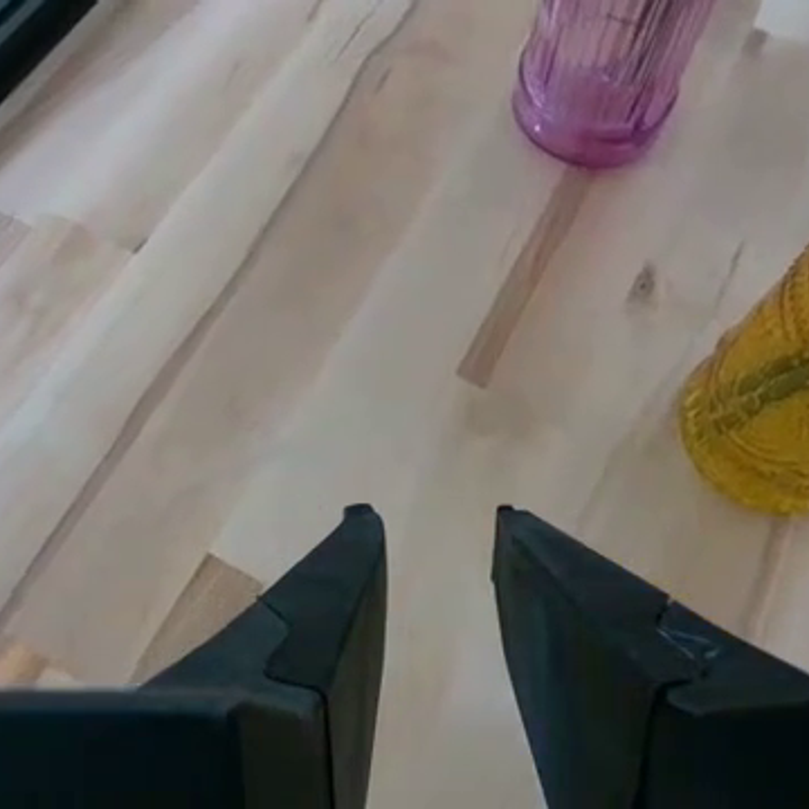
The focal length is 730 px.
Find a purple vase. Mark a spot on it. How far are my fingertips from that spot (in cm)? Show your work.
Where the fingertips would meet: at (444, 538), depth ≈ 11.0 cm
Purple vase: at (607, 48), depth ≈ 25.4 cm
Ahead = object depth - fingertip depth = 25.4 - 11.0 = 14.4 cm
Right of the fingertips ≈ 7.1 cm
Down from the fingertips ≈ -14.6 cm
Distance = √(ahead² + right² + down²) = √(14.4² + 7.1² + (-14.6)²) = 21.7 cm
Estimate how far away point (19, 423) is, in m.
0.26
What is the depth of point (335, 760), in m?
0.06
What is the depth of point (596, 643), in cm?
6.9
